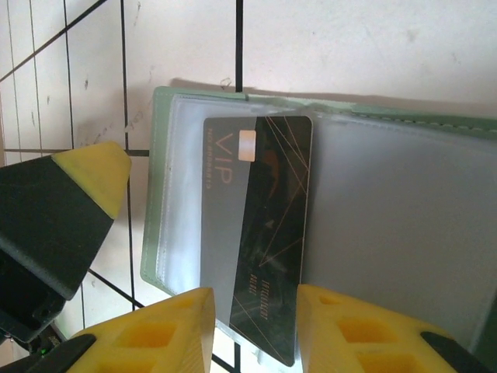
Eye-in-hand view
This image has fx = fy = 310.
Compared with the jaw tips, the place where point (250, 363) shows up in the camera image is lower.
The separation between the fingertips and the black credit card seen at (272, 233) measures 2.7 cm.
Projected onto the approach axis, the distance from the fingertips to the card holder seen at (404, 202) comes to 0.5 cm.
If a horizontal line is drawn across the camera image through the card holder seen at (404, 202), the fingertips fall below it.
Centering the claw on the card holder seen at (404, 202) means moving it 4.1 cm right and 3.2 cm up.
